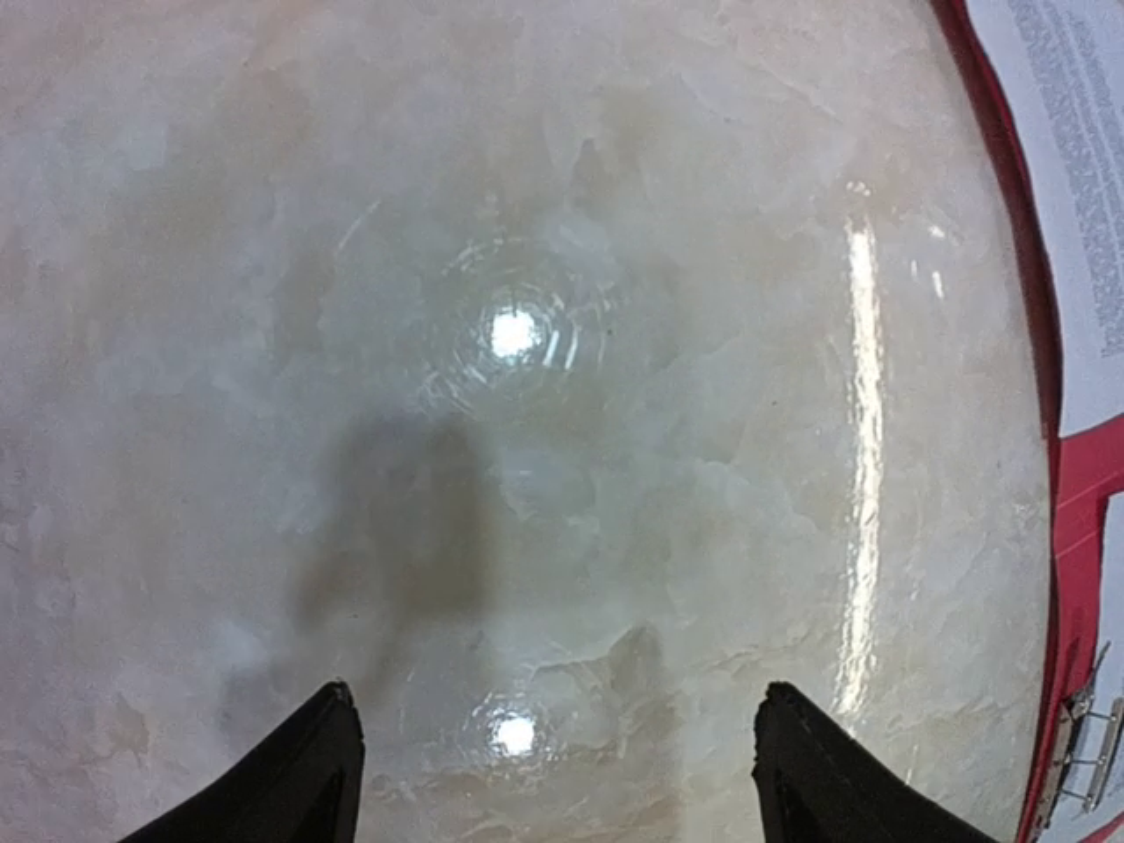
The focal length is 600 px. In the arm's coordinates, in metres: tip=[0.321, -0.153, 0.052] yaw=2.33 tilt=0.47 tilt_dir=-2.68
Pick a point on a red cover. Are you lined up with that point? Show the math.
Red cover: pixel (1075, 490)
Going straight down, the gripper lands at: (528, 623)
Gap right in the image ≈ 0.212 m
Gap up in the image ≈ 0.023 m
Image right, in the arm's axes = (cos(yaw), sin(yaw)) = (cos(2.33), sin(2.33)) = (-0.688, 0.725)
Image up, in the arm's axes = (-sin(yaw), cos(yaw)) = (-0.725, -0.688)
Move = gap right × image right + gap up × image up = 0.212 × (-0.688, 0.725) + 0.023 × (-0.725, -0.688) = (-0.163, 0.138) m
Target = tip + move = (0.321, -0.153) + (-0.163, 0.138) = (0.158, -0.015) m
Length of the move = √((-0.163)² + 0.138²) = 0.214 m
Lined up (within 0.02 m)? 0.214 ≥ 0.02, so no
